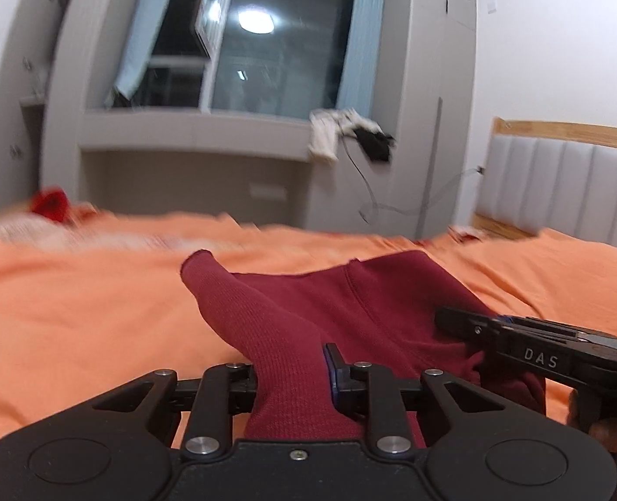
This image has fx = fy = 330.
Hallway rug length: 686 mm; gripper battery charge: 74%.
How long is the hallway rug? The hallway rug is 686 mm long.
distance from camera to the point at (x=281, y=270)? 21.5 inches
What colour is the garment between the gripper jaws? The garment is dark red, close to maroon.
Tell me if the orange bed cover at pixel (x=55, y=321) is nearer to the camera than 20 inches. Yes
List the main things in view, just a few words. Bed, garment, gripper, window, curtains, headboard, cabinets
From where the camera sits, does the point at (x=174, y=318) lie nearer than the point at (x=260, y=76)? Yes
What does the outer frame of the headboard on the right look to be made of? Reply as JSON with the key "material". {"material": "wood"}
